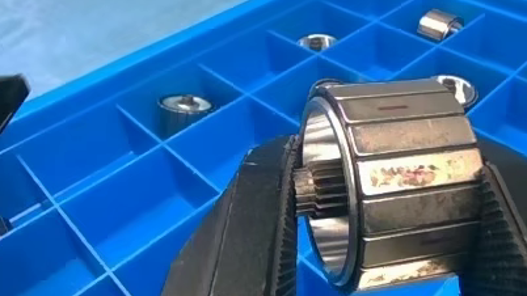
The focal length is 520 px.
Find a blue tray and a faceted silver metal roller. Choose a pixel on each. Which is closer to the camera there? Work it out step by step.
Blue tray: at (62, 275), depth ≈ 24.0 cm
Faceted silver metal roller: at (388, 173), depth ≈ 7.7 cm
Compare the depths: 7.7 < 24.0
Closer to the camera: faceted silver metal roller
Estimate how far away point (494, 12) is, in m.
0.348
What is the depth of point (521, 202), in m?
0.072
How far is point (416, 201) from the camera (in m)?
0.077
